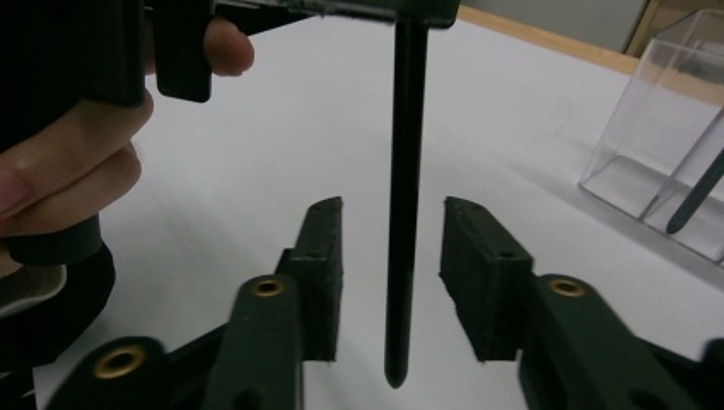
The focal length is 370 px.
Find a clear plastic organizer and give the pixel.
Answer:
(675,171)

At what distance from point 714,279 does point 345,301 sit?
20.1 centimetres

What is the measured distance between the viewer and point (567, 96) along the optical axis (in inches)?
13.34

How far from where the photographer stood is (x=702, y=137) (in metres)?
0.184

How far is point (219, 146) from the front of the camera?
30.7 centimetres

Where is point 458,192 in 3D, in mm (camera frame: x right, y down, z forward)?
(67, -9, 257)

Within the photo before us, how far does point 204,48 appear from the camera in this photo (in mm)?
127

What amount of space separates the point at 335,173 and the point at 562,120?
7.85 inches

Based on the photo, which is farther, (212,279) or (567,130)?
(567,130)

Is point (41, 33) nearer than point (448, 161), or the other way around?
point (41, 33)

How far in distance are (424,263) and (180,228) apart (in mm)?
159

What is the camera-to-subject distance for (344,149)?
0.297m

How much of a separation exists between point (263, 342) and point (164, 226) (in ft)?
0.727

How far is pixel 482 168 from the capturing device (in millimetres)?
274

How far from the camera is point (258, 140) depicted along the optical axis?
1.013 feet

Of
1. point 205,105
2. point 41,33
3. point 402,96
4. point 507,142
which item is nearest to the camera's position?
point 402,96

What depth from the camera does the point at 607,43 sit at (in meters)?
1.241

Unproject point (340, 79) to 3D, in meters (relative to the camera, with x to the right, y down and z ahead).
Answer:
(-0.021, -0.128, 0.380)
